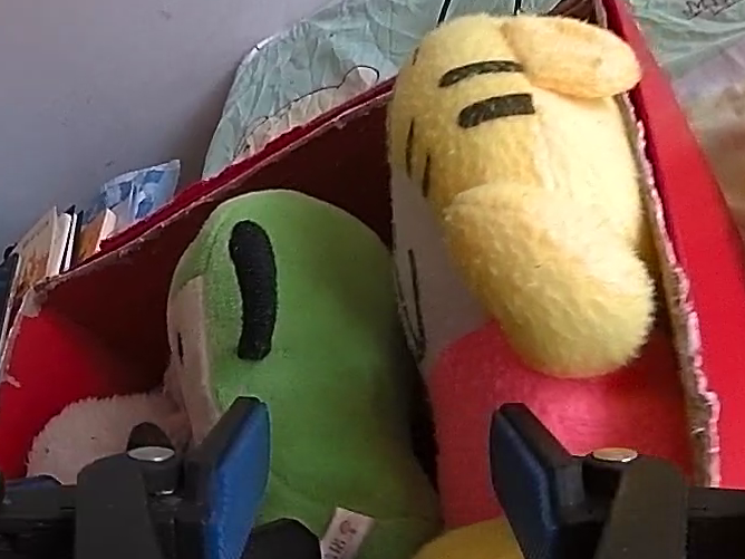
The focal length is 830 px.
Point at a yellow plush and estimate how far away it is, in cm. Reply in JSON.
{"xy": [506, 127], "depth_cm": 17.5}
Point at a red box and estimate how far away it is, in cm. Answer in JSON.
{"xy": [86, 334], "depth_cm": 39.0}
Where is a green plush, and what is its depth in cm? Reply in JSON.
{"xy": [283, 308], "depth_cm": 21.7}
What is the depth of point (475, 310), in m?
0.179
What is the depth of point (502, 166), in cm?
17.1
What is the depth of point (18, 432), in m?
0.336
